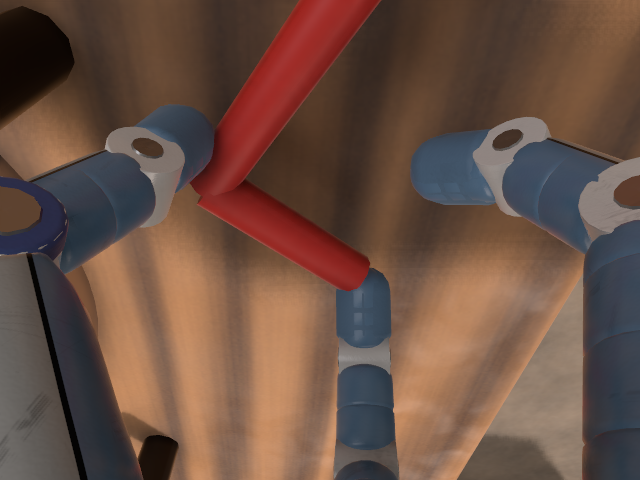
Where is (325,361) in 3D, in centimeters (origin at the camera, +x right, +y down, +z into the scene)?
(0.3, 6.0, 22.2)

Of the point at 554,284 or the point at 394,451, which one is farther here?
the point at 554,284

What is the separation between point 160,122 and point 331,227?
79 mm

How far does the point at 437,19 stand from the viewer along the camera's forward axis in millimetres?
122

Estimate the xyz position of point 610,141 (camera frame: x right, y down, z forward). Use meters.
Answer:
(0.091, -0.031, 0.142)

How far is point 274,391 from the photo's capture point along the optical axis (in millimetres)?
241

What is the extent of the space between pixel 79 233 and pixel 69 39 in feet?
0.272

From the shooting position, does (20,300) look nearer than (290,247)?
Yes

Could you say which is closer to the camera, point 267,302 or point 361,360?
point 361,360

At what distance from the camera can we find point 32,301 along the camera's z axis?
0.061m

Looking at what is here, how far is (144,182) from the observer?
0.092 m

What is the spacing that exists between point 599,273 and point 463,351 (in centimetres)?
15.6

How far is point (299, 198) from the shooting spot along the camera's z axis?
16.1 cm

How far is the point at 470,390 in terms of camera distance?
0.232 m

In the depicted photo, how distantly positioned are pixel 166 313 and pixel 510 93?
0.164 metres

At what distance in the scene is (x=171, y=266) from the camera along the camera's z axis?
0.610 ft

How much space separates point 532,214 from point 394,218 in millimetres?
77

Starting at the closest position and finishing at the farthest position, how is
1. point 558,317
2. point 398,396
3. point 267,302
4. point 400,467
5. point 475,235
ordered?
point 475,235 < point 267,302 < point 398,396 < point 400,467 < point 558,317

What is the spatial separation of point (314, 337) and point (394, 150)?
0.101 metres

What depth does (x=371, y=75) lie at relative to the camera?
13.3cm

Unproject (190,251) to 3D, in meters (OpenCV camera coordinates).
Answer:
(-0.052, 0.005, 0.180)

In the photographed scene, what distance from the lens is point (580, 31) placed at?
12.2 centimetres

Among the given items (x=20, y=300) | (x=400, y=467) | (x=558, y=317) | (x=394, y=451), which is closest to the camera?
(x=20, y=300)
